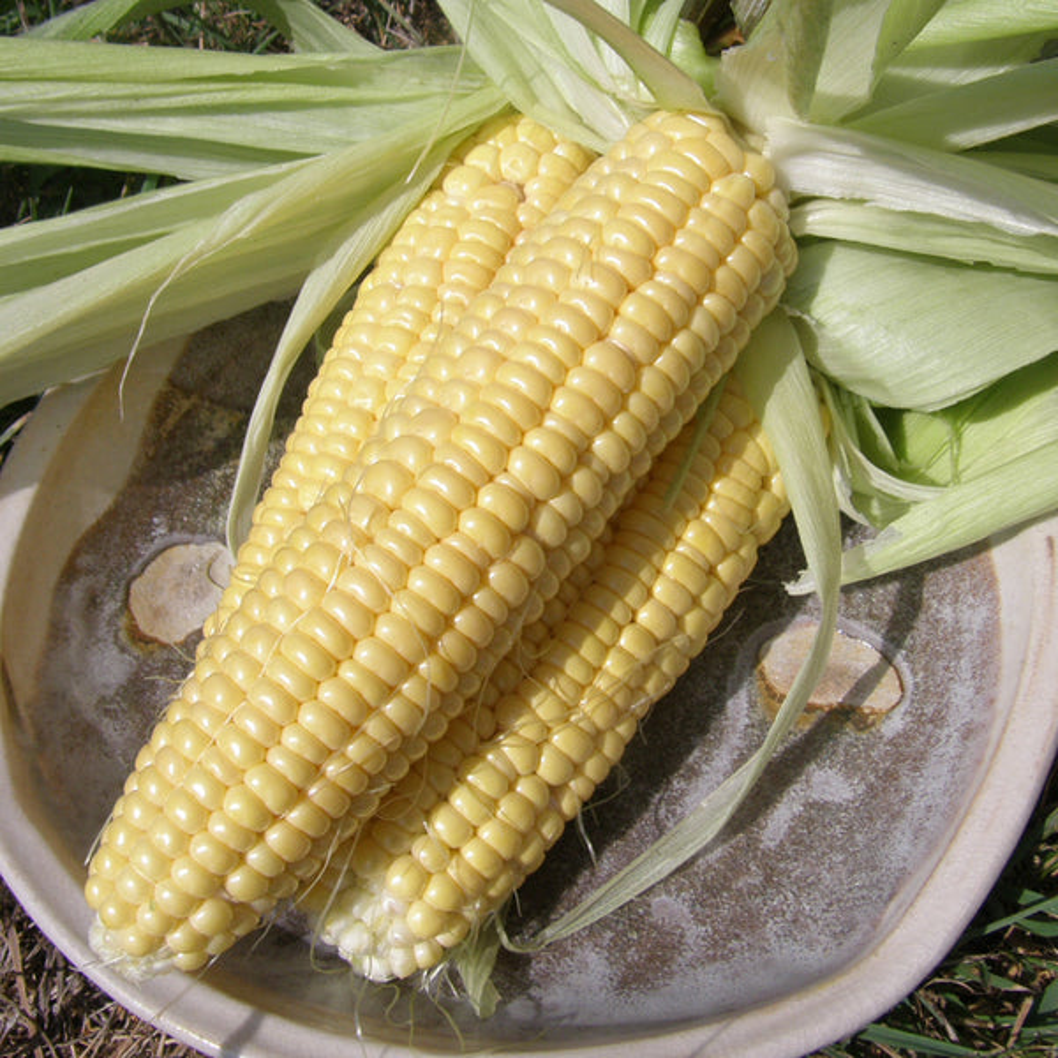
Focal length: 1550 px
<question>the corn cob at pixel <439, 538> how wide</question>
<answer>42 mm</answer>
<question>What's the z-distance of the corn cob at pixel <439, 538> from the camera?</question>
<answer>277 mm</answer>
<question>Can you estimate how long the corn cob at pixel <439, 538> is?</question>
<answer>185 mm</answer>
